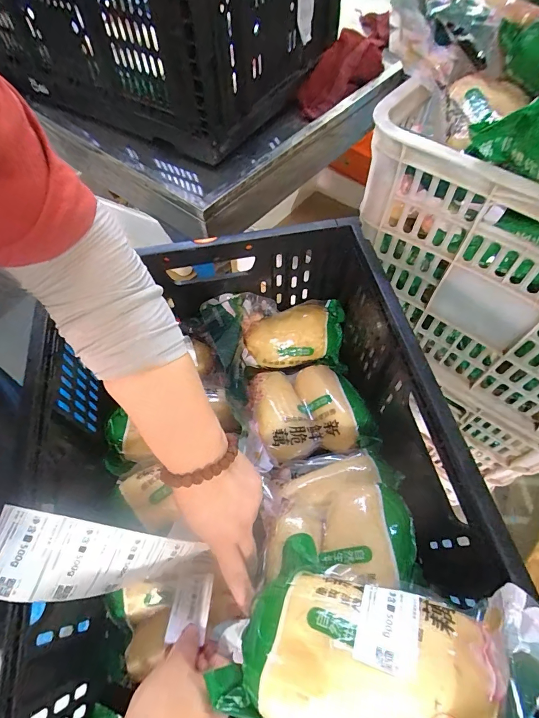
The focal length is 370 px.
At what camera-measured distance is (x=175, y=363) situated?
31.5cm

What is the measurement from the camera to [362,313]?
497mm

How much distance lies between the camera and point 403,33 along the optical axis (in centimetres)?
43.2

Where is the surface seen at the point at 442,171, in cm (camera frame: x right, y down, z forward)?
(17.4, -18.8, 36.8)

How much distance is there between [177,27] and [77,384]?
473mm

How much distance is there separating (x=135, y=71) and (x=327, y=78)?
37.6 cm

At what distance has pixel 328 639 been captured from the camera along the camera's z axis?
0.259 meters

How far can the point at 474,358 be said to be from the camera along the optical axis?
52.0cm

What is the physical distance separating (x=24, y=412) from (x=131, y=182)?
1.311 feet

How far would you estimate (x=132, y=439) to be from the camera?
0.483 meters

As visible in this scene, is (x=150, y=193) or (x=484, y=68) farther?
(x=150, y=193)

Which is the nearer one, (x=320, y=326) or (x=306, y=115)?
(x=320, y=326)

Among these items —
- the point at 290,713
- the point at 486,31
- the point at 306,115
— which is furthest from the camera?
the point at 306,115

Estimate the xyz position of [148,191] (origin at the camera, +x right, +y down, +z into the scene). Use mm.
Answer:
(-193, -267, 583)

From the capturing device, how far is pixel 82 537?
305 millimetres

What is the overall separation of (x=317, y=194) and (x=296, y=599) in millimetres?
1451

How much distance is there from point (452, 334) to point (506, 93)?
0.280 m

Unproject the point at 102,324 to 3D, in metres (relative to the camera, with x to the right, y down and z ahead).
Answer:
(-0.132, -0.027, 0.289)

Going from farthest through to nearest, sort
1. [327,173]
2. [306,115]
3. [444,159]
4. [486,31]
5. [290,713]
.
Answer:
[327,173]
[306,115]
[486,31]
[444,159]
[290,713]

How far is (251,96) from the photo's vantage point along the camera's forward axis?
67.9 centimetres

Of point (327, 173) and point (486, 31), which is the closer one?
point (486, 31)

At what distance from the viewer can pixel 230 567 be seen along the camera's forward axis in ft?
1.093

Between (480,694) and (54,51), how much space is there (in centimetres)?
98.8
